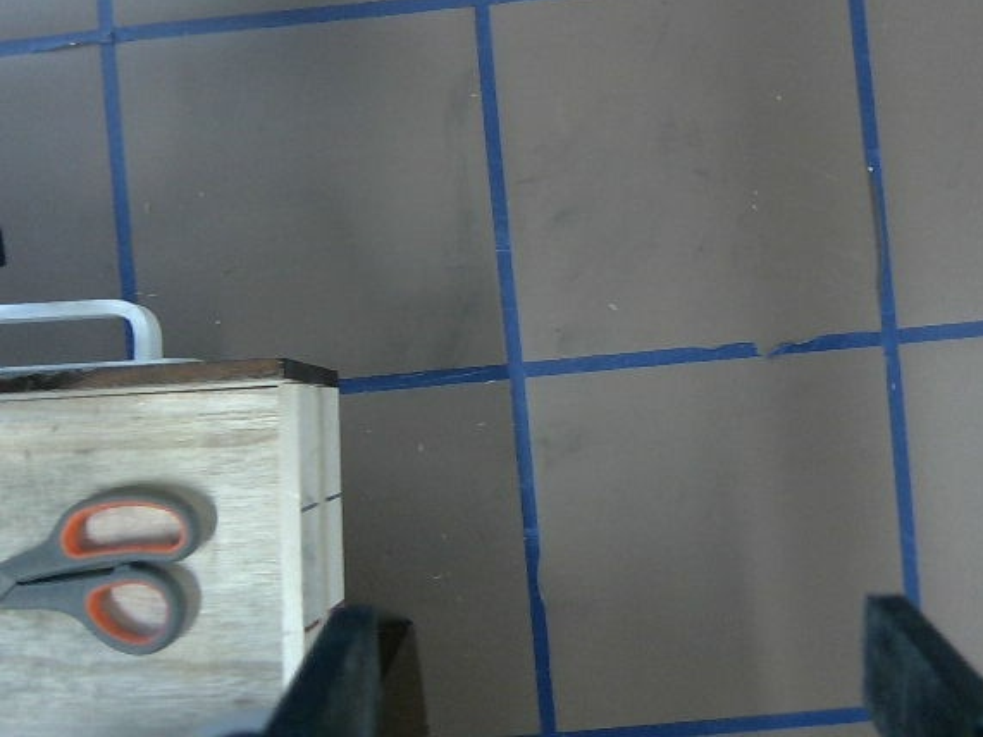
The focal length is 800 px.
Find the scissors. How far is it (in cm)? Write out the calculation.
Position in the image: (93, 572)
Edge pixels: (86, 625), (112, 490)
Size in pixels = √((112 − 86)² + (625 − 490)²) = 137 px
Actual size ≈ 6.6 cm
Distance = focal length × actual size / size in pixels = 800 × 6.6 / 137 = 38.5 cm
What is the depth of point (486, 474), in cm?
51.3
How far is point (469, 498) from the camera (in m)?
0.513
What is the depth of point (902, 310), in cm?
50.6
